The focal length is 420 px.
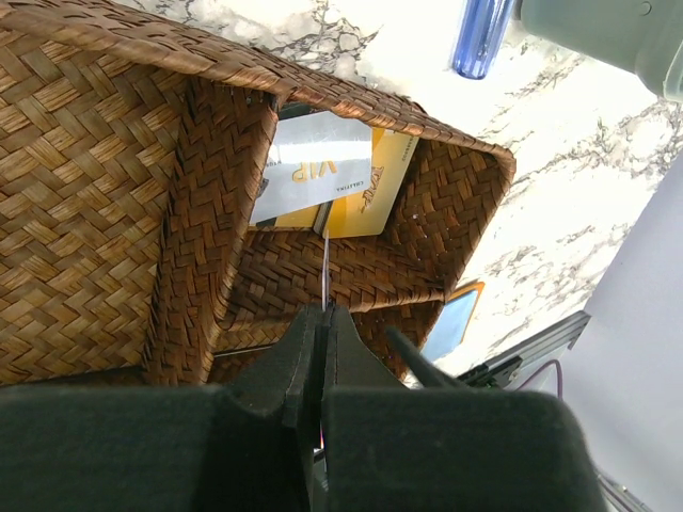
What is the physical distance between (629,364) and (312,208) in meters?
0.78

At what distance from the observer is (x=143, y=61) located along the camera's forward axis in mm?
101

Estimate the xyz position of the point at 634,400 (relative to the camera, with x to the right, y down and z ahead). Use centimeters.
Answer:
(54.2, 26.1, 77.5)

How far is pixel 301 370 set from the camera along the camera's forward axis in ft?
0.29

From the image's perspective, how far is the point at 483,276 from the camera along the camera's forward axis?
1.511 feet

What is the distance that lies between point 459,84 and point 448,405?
0.28 metres

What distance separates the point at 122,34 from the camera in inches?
4.10

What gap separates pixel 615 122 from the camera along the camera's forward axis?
43.6 cm

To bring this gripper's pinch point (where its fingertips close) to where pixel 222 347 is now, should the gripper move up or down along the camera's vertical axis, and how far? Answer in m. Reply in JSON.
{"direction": "down", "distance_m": 0.039}

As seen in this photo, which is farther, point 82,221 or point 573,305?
point 573,305

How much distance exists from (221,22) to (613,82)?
1.232 feet

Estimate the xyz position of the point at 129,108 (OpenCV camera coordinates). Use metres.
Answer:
(-0.090, -0.064, 0.174)

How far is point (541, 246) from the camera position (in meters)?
0.51

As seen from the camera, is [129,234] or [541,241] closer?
[129,234]

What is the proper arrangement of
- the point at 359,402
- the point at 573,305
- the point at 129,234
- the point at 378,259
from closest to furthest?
1. the point at 359,402
2. the point at 129,234
3. the point at 378,259
4. the point at 573,305

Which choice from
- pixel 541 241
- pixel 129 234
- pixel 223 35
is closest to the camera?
pixel 223 35

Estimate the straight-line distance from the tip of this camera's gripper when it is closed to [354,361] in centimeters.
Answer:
5.8

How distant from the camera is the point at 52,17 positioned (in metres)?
0.09

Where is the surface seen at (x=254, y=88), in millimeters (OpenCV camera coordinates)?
(-27, -51, 122)

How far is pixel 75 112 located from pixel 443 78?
207 mm

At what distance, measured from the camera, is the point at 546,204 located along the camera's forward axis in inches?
17.73

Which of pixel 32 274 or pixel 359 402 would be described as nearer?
pixel 359 402

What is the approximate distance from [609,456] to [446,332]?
25.68 inches

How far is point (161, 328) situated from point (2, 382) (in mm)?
83

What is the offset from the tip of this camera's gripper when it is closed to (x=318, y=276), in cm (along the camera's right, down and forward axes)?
(-0.8, -1.0, 7.6)

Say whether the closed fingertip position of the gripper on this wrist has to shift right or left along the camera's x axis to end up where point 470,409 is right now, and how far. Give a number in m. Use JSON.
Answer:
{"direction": "right", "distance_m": 0.017}

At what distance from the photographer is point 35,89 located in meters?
0.15
